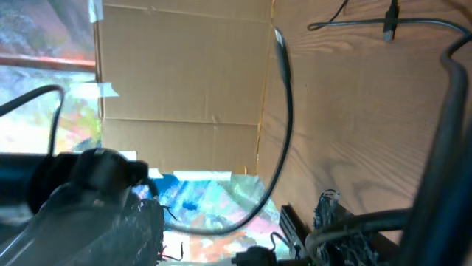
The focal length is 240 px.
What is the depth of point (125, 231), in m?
0.07
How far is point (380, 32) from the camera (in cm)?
33.6
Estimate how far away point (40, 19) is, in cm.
76.5
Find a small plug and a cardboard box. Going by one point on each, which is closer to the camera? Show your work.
Small plug: at (394, 10), depth ≈ 31.0 cm
Cardboard box: at (184, 51), depth ≈ 84.4 cm
Comparison: 31.0 < 84.4
Closer: small plug
